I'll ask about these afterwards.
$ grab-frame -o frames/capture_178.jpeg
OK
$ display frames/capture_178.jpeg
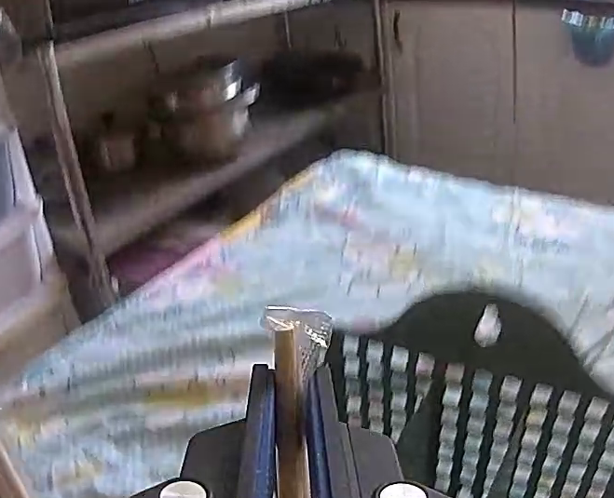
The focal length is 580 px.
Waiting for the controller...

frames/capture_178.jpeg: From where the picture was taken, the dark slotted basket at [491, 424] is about 27 centimeters away.
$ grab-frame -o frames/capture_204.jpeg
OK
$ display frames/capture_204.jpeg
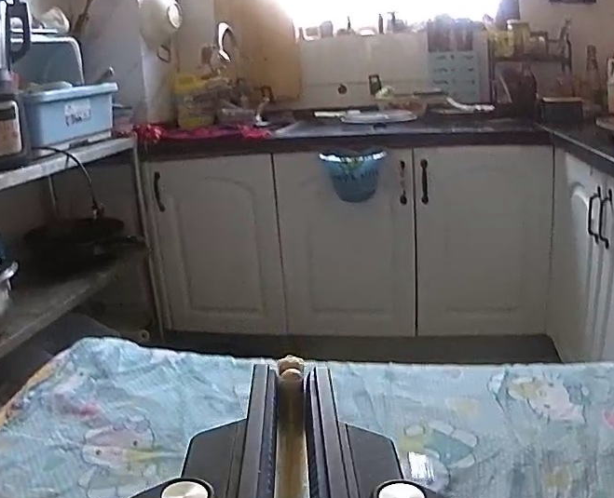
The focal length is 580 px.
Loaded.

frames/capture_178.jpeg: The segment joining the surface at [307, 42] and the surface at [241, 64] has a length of 67 centimeters.
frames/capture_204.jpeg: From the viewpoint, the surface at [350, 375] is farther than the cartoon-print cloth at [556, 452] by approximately 18 centimeters.
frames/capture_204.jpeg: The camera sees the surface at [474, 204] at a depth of 159 centimeters.
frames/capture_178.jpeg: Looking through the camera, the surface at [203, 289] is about 58 centimeters away.
